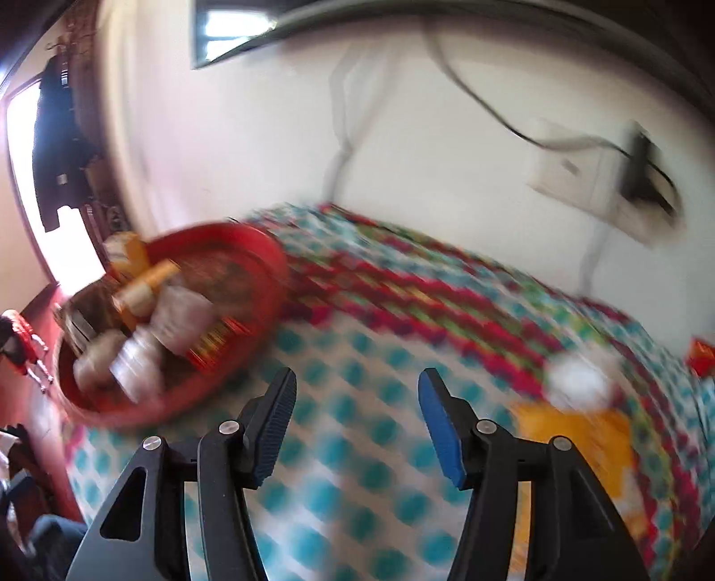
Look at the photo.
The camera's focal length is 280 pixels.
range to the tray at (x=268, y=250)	0.32 m
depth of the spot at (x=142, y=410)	0.14 m
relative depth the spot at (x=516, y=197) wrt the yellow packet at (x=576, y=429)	0.15 m
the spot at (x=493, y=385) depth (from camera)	0.21 m
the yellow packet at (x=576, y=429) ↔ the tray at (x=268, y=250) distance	0.35 m
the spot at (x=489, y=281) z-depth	0.31 m
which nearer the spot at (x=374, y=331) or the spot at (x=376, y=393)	the spot at (x=376, y=393)
